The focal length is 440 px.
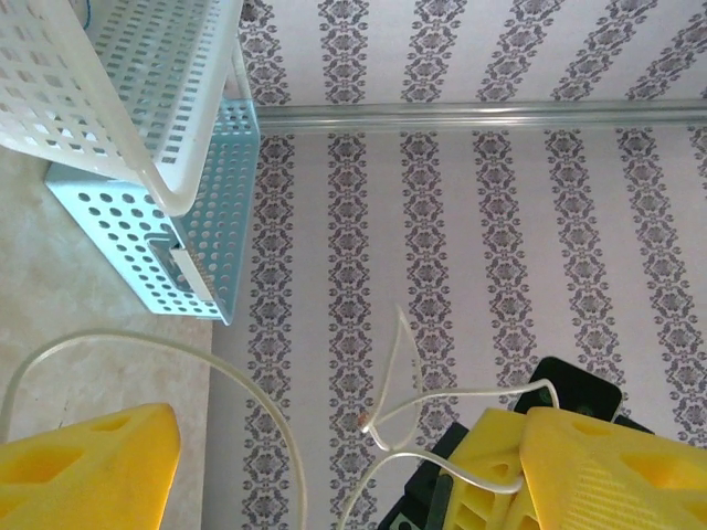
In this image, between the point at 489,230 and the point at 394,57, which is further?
the point at 489,230

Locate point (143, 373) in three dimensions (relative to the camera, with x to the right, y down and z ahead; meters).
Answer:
(-0.199, 0.103, 0.423)

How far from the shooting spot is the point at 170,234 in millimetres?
316

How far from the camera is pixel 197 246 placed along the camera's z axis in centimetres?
48.6

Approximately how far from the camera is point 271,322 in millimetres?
721

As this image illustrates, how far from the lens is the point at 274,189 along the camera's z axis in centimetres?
78.6

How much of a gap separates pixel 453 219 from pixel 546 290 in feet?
0.645

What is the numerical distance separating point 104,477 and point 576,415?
0.085 meters

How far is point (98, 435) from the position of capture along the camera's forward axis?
75 mm

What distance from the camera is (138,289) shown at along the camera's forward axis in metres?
0.396

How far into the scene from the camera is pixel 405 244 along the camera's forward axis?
2.477 feet

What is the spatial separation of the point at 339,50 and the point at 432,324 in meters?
0.458

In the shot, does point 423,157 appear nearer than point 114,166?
No

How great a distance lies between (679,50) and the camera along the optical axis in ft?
2.222

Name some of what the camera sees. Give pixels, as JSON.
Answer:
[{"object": "white cable", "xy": [390, 371]}]

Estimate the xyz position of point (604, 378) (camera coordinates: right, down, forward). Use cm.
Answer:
(41.3, 17.5, 68.7)

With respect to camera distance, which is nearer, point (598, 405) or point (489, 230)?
point (598, 405)

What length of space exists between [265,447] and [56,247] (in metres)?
0.476
